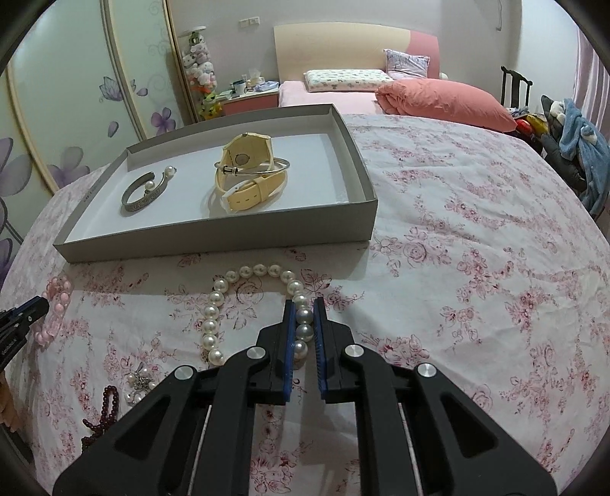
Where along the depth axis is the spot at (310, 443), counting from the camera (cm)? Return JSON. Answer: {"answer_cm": 8.3}
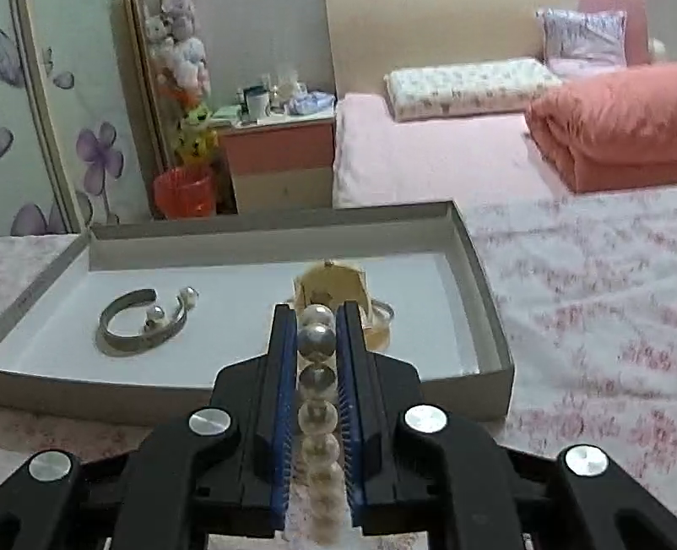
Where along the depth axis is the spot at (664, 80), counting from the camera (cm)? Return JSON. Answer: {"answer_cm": 108.6}
